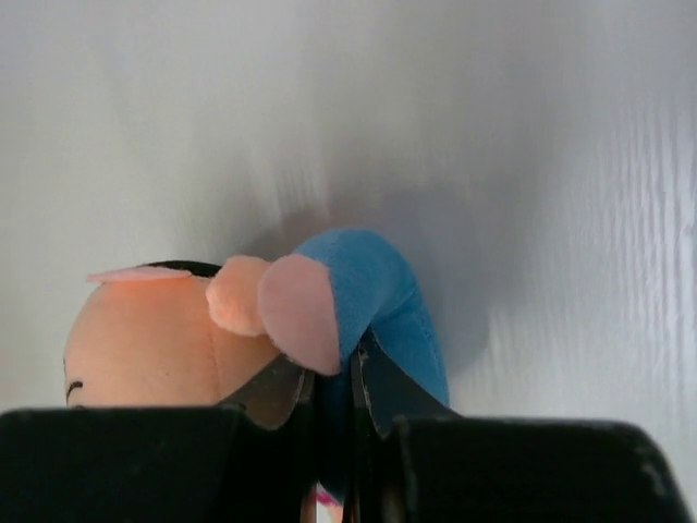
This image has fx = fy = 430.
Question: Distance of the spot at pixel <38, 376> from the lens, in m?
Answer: It's 0.352 m away.

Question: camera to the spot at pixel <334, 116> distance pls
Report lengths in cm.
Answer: It's 16.8 cm away.

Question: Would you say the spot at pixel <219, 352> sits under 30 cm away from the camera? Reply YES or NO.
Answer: YES.

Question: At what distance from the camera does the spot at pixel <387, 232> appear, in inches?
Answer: It's roughly 6.8 in from the lens.

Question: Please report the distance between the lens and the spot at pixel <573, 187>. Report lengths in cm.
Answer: I'd say 13.9 cm.

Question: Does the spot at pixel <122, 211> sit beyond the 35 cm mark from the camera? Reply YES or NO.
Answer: NO.

